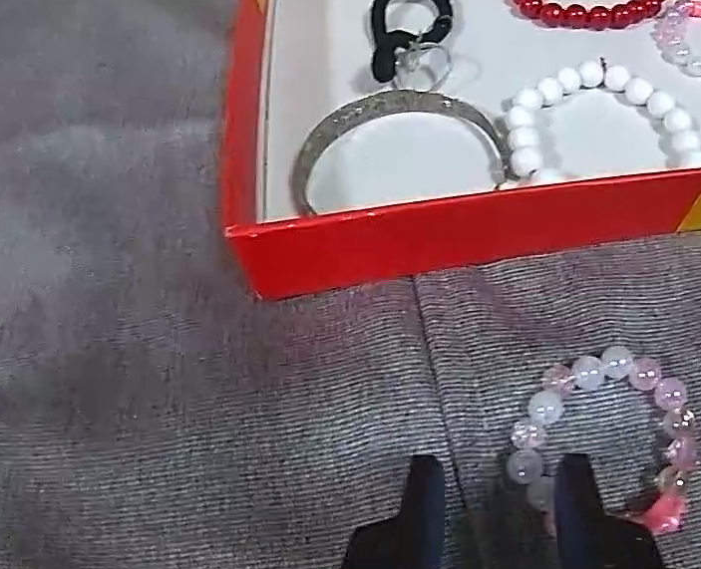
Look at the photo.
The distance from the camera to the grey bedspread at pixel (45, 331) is 17.3 cm.
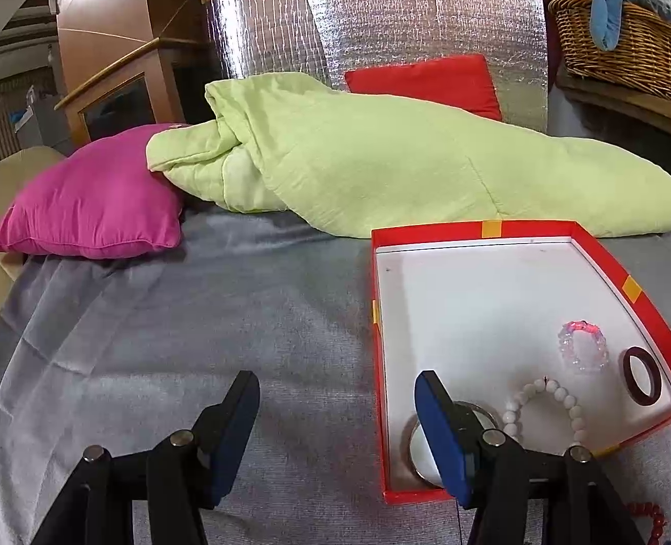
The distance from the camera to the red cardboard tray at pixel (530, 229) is 31.9 cm.
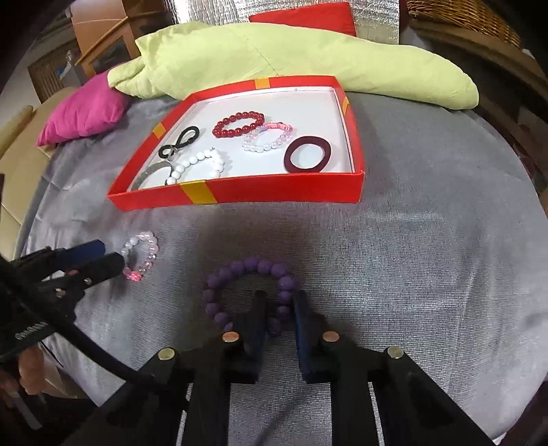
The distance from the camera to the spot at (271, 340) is 11.7 cm.
